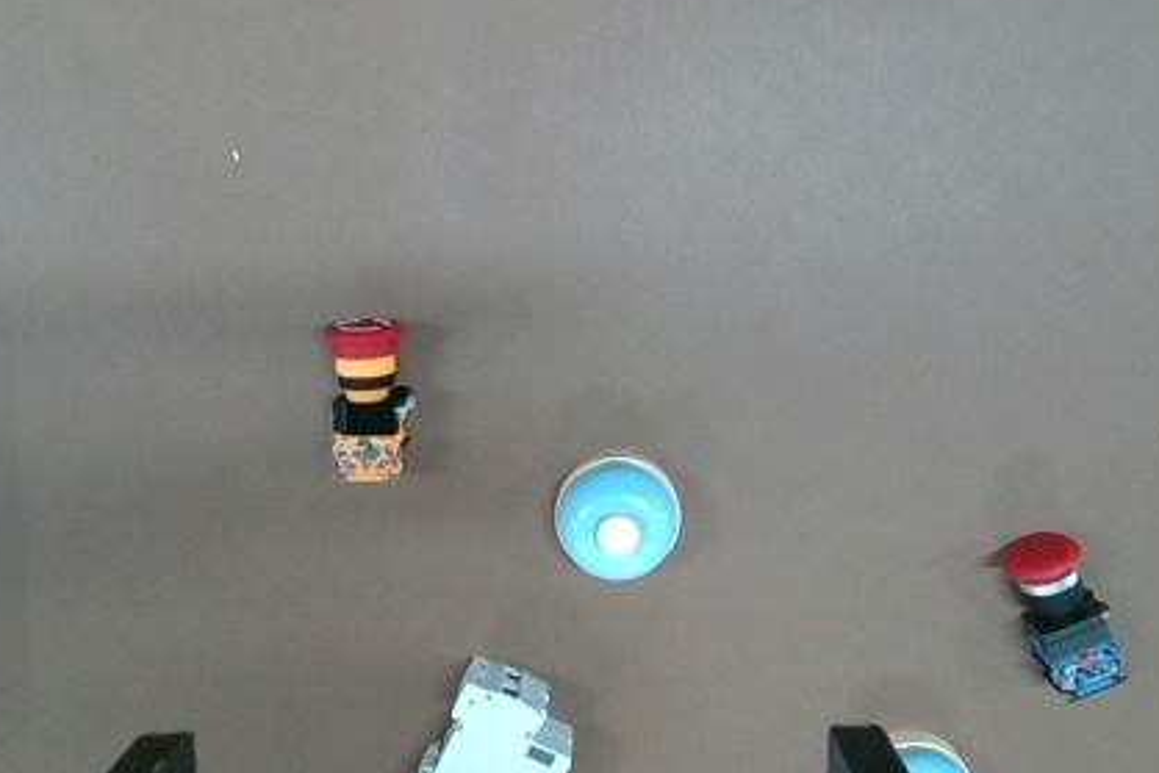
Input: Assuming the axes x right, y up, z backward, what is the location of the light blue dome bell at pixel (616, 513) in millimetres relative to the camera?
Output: (16, -75, -521)
